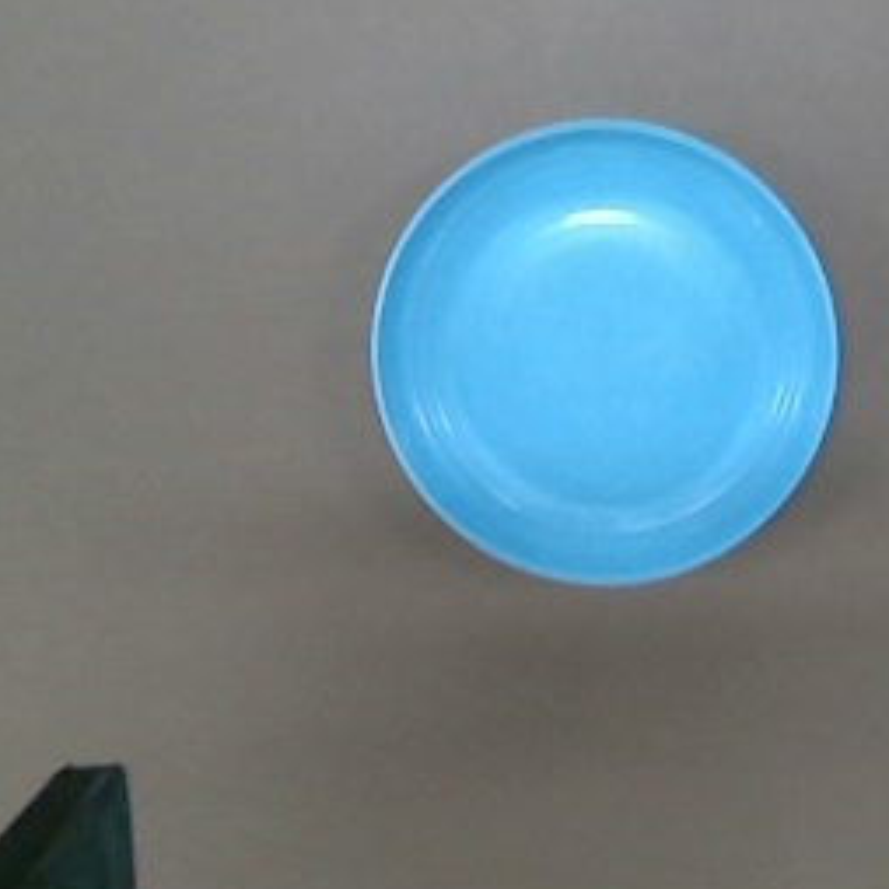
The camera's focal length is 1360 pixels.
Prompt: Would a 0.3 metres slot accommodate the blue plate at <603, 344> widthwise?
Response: yes

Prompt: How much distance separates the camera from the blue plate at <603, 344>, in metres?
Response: 0.595 metres

